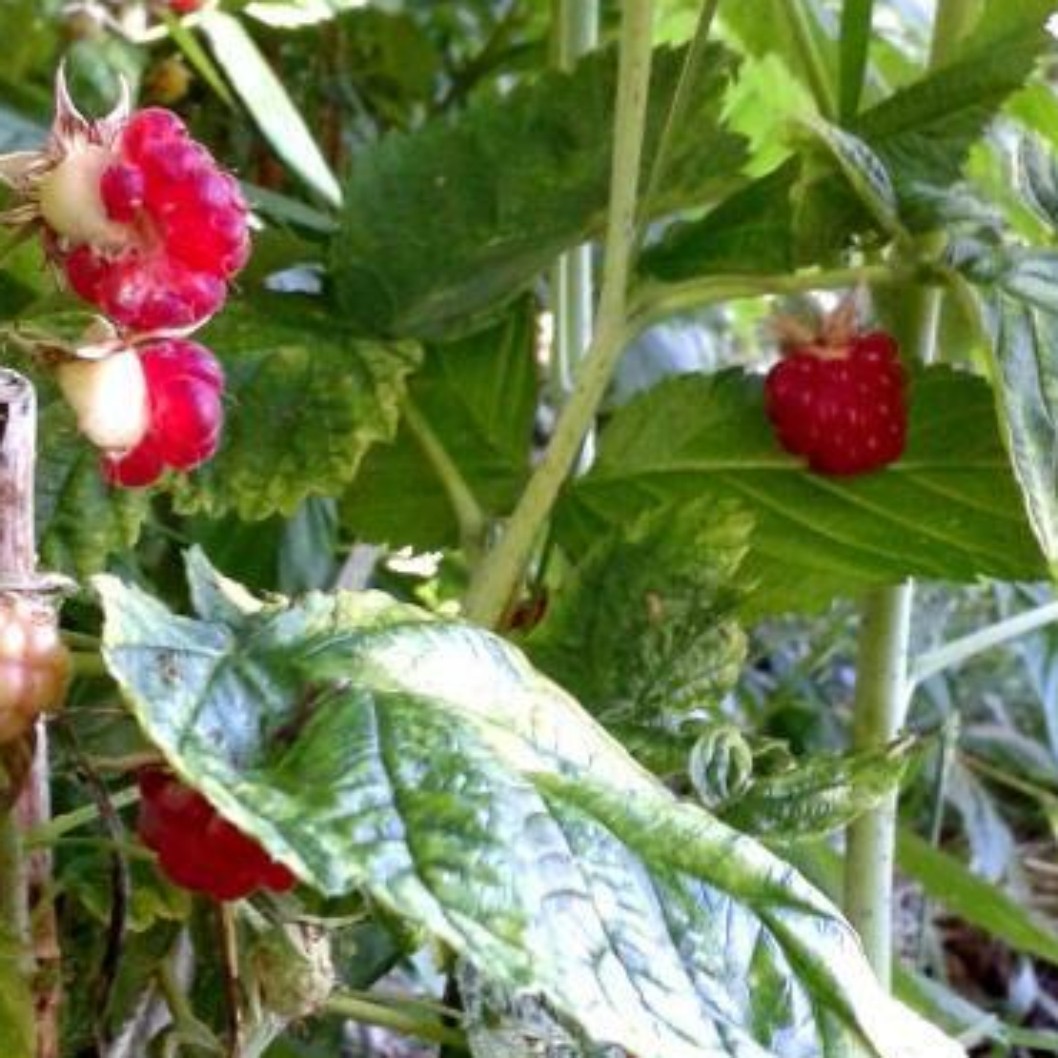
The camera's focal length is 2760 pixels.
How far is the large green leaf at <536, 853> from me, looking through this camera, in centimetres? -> Approx. 21.9 cm
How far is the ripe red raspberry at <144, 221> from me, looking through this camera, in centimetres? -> Approx. 24.6 cm
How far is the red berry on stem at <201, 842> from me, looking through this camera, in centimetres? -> Approx. 25.5 cm
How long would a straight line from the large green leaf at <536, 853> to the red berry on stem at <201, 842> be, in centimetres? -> Approx. 4.7 cm
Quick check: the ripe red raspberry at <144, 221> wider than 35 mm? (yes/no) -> No
